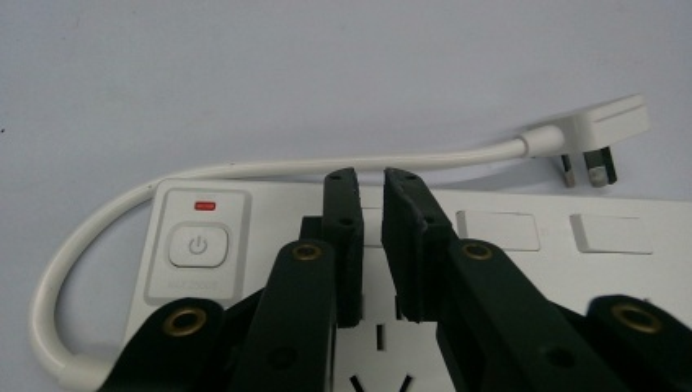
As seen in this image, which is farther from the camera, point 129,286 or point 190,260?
point 129,286

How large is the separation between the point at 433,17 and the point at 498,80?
0.176 ft

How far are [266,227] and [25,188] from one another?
10.6 cm

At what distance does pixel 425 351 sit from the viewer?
0.11 meters

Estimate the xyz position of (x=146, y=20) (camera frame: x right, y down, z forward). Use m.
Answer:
(-0.102, -0.090, 0.181)

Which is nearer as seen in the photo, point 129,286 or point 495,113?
point 129,286

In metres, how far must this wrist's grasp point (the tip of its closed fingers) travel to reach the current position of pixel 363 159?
0.04

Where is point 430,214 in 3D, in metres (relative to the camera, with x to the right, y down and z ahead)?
(0.019, 0.004, 0.078)

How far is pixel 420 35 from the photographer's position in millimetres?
196

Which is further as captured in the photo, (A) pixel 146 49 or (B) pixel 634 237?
(A) pixel 146 49

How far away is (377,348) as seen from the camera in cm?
10.8

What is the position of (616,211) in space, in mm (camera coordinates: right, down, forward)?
(104, 6, 134)

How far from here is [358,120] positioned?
170 mm

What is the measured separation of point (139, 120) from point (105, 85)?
0.086ft

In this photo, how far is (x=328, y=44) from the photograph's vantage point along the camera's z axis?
186mm

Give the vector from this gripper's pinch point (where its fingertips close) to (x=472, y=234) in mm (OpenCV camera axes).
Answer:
(34, 7, 11)

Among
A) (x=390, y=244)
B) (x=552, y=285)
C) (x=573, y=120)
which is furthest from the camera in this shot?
(x=573, y=120)

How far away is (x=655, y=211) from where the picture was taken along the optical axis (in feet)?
0.45

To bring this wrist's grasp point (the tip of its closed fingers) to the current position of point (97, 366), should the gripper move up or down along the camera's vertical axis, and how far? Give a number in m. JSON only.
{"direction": "down", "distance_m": 0.048}

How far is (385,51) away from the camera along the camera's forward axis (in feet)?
0.62

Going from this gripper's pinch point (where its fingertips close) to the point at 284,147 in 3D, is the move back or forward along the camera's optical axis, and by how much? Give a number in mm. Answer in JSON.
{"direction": "forward", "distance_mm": 48}

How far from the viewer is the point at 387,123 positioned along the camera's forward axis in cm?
17.1

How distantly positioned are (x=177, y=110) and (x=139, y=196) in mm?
46

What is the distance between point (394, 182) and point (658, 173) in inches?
6.53

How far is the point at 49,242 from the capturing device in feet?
0.44

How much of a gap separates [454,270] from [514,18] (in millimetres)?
200

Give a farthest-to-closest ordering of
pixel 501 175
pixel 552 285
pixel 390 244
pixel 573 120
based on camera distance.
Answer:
pixel 501 175 > pixel 573 120 > pixel 552 285 > pixel 390 244
